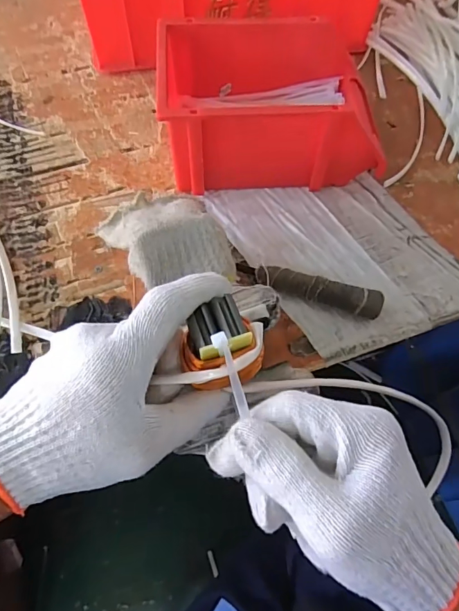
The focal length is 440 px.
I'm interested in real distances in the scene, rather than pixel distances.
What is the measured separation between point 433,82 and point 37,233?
1.839 ft

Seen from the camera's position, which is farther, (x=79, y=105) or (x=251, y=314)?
(x=79, y=105)

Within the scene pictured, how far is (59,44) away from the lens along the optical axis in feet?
2.15

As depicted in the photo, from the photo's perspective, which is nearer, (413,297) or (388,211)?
(413,297)

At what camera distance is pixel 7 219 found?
503 mm

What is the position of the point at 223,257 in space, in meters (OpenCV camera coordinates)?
(-0.005, -0.038, 0.353)

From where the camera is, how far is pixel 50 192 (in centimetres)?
52.3

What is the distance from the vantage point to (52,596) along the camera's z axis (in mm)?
955

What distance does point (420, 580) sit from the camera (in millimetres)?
198

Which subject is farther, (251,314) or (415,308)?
(415,308)

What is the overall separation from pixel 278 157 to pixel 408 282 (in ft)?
0.65

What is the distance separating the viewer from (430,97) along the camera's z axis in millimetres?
610

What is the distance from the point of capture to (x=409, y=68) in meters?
0.64

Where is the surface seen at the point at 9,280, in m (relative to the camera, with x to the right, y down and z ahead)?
(-0.227, -0.025, 0.452)

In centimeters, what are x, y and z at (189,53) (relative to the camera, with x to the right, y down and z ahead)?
(-4.7, -29.5, 52.5)

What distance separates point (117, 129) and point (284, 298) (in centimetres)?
32.3

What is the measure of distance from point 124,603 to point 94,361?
1.01 metres

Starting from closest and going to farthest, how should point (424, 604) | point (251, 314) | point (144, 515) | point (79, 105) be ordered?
point (424, 604) → point (251, 314) → point (79, 105) → point (144, 515)

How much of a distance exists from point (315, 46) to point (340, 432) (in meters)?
0.49

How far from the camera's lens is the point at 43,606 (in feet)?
3.10

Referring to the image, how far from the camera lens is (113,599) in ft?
3.18

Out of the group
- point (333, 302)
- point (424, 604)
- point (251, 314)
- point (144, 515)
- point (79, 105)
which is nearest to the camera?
point (424, 604)

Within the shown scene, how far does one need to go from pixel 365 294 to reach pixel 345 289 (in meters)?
0.02
